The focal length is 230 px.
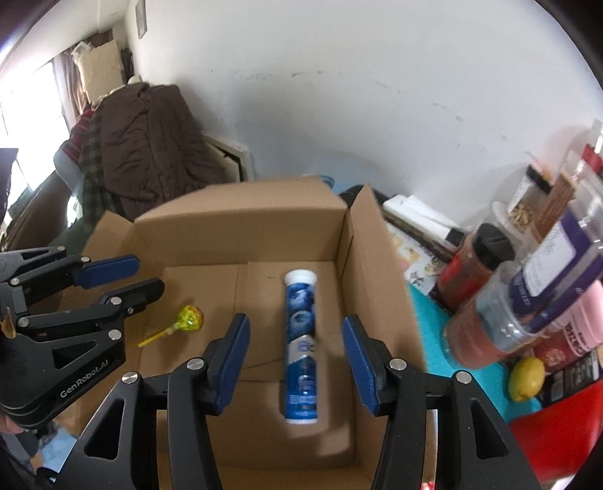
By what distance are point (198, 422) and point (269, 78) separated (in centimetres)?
62.4

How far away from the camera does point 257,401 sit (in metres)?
0.18

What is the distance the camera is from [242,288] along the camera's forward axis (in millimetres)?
259

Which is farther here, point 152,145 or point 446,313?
point 152,145

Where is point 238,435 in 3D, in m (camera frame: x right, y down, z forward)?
(-0.054, 0.163, 0.161)

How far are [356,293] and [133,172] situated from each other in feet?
2.13

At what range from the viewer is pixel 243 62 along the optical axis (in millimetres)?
458

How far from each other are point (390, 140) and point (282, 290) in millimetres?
306

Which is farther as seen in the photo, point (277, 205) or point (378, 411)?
point (277, 205)

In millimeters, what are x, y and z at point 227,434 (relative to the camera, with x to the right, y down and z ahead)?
(-65, 163, 161)

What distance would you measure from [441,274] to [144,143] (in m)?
0.75

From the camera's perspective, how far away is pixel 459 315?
198 millimetres

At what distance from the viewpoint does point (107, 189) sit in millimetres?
449

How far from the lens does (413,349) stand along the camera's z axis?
0.341ft

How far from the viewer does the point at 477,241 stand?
7.70 inches

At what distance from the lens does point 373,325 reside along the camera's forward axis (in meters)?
0.15

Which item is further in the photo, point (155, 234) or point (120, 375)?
point (155, 234)

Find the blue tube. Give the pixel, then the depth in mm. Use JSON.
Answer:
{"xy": [300, 339], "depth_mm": 196}

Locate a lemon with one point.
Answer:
(527,379)
